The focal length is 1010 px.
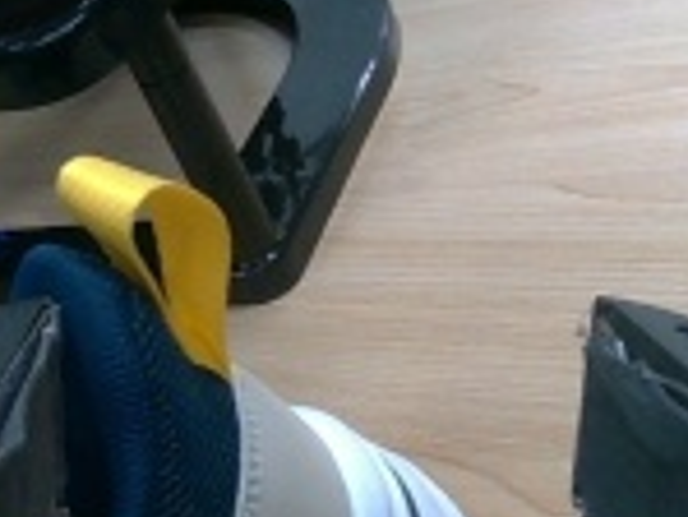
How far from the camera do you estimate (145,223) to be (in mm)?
146

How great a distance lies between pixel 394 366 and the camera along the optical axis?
0.865 feet

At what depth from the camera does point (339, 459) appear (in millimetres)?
184

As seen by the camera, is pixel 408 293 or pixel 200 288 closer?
pixel 200 288

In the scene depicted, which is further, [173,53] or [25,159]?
[25,159]

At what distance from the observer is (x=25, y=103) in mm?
250

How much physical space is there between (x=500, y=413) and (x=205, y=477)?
112 mm

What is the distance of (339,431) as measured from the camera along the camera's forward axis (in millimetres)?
192

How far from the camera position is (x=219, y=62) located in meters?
0.430

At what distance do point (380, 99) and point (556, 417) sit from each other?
0.161 metres

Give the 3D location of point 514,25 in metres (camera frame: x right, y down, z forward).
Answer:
(0.060, -0.083, 0.373)

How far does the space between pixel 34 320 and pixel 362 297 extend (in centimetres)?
19.7

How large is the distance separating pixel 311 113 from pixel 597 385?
260mm

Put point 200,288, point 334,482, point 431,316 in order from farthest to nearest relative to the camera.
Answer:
point 431,316 → point 334,482 → point 200,288

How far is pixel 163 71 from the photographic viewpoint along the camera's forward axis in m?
0.259

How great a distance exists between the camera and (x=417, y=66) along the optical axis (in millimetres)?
373

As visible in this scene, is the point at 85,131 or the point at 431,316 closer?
the point at 431,316

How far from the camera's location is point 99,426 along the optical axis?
0.144 m

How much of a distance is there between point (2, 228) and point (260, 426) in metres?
0.261

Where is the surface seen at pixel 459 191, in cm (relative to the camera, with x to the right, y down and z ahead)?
(3.4, -2.0, 31.1)

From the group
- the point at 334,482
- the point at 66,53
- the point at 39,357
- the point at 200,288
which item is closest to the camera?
the point at 39,357

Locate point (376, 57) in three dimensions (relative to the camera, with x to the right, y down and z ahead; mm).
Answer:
(10, -72, 367)

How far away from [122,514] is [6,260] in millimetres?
227
